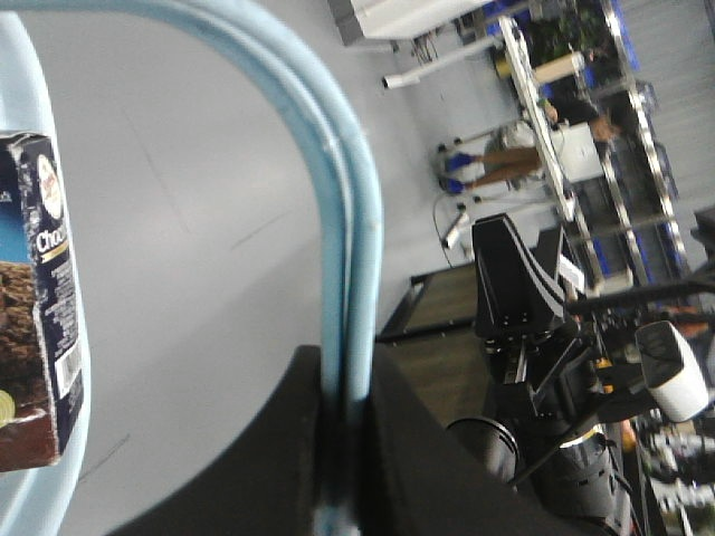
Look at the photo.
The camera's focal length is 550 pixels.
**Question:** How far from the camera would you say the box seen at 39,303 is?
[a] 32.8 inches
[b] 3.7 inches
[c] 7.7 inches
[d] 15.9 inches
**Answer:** c

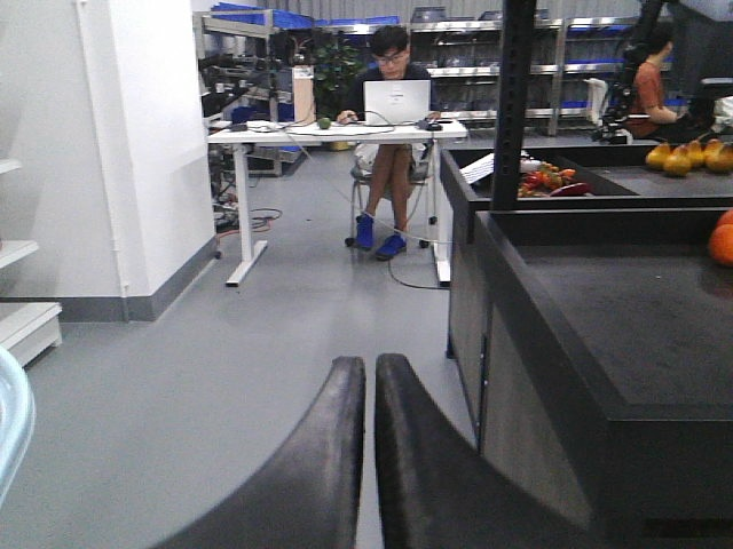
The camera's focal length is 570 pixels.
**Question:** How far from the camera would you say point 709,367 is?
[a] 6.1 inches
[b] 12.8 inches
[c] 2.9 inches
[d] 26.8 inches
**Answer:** d

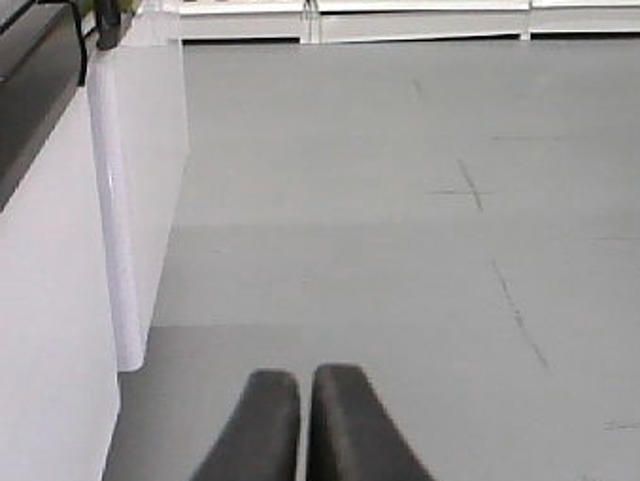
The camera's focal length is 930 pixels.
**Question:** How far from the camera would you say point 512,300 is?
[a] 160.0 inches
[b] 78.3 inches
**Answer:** b

